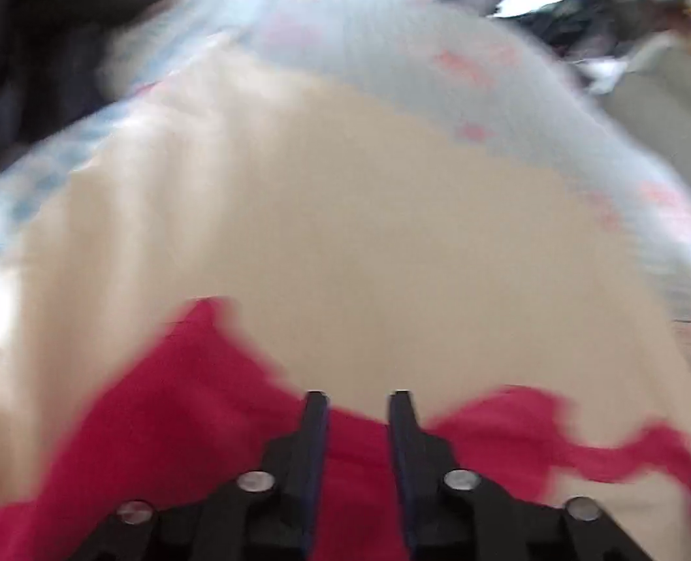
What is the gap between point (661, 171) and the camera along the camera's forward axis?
0.682 meters

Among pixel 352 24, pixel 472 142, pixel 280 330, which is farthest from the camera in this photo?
pixel 352 24

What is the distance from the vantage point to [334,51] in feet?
1.449

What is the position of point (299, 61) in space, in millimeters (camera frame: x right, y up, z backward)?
(-49, 230, -377)

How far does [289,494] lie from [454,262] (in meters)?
0.189

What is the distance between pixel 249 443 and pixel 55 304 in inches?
3.23

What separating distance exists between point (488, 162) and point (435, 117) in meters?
0.091

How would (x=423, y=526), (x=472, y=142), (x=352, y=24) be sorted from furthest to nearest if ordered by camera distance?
(x=352, y=24) → (x=472, y=142) → (x=423, y=526)

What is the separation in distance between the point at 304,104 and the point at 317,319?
207mm

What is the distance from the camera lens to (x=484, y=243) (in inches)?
10.53

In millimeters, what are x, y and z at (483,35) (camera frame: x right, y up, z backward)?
(345, 629, -847)

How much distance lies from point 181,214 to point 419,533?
15.6cm

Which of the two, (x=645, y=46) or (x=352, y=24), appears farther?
(x=645, y=46)

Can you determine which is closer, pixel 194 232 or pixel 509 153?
pixel 194 232

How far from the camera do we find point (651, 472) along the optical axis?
170 millimetres

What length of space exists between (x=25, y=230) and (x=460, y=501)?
17.3 cm

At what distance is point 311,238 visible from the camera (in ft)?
0.653

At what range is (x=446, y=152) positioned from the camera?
347 mm

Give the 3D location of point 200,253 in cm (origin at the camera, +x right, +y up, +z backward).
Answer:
(-6.1, 1.2, -16.1)

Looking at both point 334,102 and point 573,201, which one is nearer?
point 334,102

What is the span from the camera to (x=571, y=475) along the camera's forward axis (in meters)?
0.153

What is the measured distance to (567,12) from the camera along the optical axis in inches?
61.39

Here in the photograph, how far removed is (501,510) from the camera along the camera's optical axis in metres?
0.063
